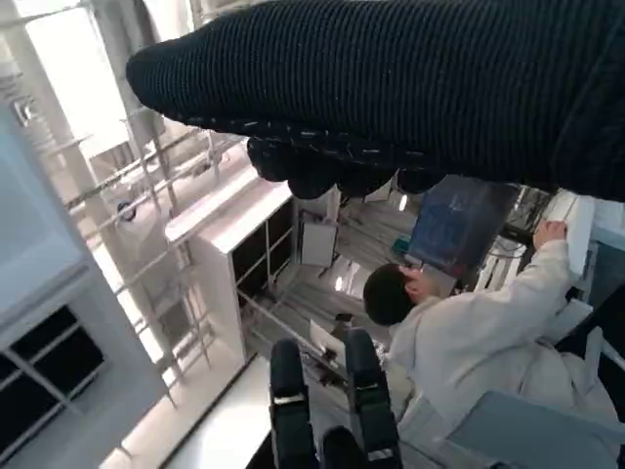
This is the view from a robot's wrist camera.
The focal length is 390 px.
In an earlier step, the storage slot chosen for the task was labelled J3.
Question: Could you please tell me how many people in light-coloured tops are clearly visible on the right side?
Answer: One

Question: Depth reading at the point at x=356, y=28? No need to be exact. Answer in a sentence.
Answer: The camera is 7 cm from the point at x=356, y=28.

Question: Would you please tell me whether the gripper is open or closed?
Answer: The gripper is open.

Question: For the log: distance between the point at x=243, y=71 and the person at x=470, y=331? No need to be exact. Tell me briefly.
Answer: ~94 cm

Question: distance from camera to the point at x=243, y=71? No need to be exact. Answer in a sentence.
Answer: It's roughly 8 cm from the lens.

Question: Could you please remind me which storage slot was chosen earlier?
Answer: Slot J3

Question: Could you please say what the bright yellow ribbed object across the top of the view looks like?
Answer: The ribbed object across the top is black, not bright yellow.

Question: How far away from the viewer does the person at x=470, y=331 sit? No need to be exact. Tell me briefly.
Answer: Roughly 89 cm.

